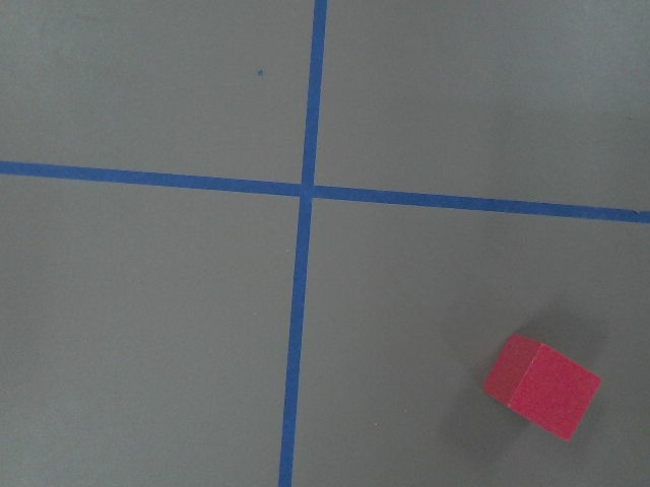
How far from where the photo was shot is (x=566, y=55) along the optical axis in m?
0.39

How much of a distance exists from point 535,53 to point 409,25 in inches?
4.20

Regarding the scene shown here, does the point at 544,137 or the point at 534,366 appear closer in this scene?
the point at 534,366

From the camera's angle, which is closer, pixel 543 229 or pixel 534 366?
pixel 534 366

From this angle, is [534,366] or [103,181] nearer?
[534,366]

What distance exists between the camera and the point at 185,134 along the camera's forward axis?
37.9 cm

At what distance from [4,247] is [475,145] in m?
0.39

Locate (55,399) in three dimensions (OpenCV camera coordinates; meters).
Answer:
(-0.212, 0.121, 0.370)

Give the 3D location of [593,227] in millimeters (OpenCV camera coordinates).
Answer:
(220, -15, 386)

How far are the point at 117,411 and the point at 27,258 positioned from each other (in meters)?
0.14

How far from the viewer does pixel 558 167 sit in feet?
1.27

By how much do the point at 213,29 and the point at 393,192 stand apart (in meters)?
0.20

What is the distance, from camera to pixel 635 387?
382 millimetres

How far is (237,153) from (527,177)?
0.24 metres

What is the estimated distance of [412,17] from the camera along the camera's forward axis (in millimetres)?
387

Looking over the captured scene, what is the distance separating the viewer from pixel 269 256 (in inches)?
14.87

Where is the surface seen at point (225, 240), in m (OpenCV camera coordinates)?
(-0.079, -0.004, 0.377)

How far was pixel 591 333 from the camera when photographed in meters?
0.38

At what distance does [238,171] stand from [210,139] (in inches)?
1.35

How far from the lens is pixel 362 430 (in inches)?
14.78

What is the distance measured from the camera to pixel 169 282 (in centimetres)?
37.5
